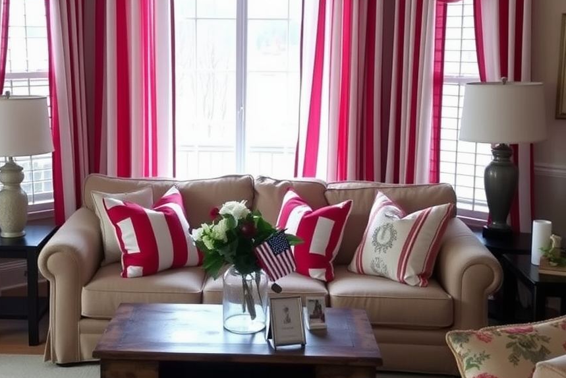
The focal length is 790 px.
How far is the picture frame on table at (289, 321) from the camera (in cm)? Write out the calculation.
Endpoints: (285, 294), (285, 347)
Physical size ≈ 20.0 cm
Size in pixels = 347 - 294 = 53 px
Distance = focal length × physical size / size in pixels = 790 × 20.0 / 53 = 298.1 cm
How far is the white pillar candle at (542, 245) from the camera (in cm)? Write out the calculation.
Endpoints: (542, 219), (539, 266)
Physical size ≈ 22.9 cm
Size in pixels = √((542 - 539)² + (266 - 219)²) = 47 px
Distance = focal length × physical size / size in pixels = 790 × 22.9 / 47 = 384.9 cm
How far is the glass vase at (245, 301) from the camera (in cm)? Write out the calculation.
Endpoints: (234, 268), (235, 334)
Physical size ≈ 26.0 cm
Size in pixels = √((235 - 234)² + (334 - 268)²) = 66 px
Distance = focal length × physical size / size in pixels = 790 × 26.0 / 66 = 311.2 cm
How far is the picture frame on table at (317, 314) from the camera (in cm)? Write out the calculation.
Endpoints: (314, 296), (316, 332)
Physical size ≈ 14.4 cm
Size in pixels = √((316 - 314)² + (332 - 296)²) = 36 px
Distance = focal length × physical size / size in pixels = 790 × 14.4 / 36 = 316.0 cm
